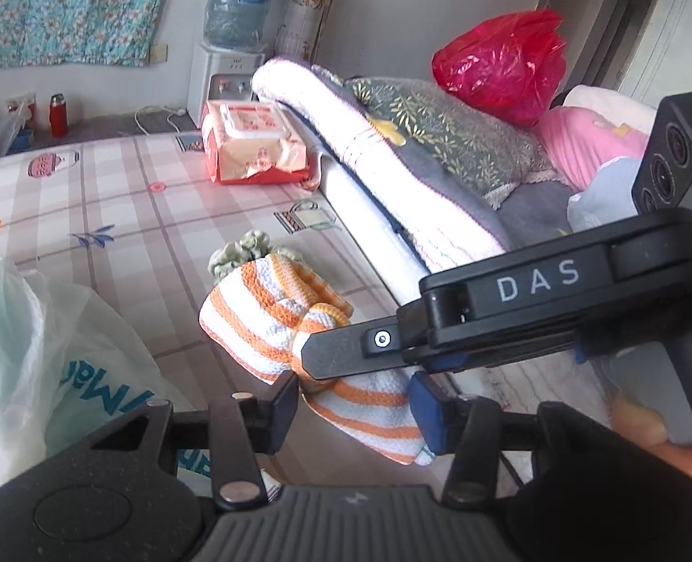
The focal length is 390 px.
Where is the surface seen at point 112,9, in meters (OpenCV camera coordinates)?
(-0.986, -1.143, 1.110)

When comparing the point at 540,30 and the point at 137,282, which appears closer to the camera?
the point at 137,282

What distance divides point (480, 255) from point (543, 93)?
1.635ft

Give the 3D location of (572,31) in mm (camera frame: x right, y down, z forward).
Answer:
(1815, -2047, 2278)

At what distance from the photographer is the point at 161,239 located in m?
0.345

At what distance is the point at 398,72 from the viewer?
6.721 feet

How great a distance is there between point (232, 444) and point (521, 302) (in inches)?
3.11

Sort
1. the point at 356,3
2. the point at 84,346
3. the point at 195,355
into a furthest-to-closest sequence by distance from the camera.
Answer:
the point at 356,3, the point at 195,355, the point at 84,346

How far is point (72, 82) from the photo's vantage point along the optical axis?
1231 mm

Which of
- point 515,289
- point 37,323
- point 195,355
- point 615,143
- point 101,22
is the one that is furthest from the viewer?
point 101,22

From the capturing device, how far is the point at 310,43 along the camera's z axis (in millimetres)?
1576

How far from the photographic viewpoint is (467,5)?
1855 millimetres

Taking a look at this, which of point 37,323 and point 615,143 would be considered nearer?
point 37,323

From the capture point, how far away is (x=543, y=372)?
282 mm

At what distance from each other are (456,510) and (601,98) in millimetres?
1423

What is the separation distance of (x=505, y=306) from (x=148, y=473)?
0.305ft

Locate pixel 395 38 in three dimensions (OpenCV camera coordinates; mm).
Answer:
(269, -1358, 1858)

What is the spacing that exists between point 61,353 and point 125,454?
12.6cm

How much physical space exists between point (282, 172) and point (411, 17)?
1958 millimetres

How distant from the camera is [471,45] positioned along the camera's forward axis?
0.604m

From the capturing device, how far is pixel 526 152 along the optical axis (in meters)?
0.668

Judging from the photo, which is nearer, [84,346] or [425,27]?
[84,346]

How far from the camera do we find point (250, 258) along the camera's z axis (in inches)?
12.43
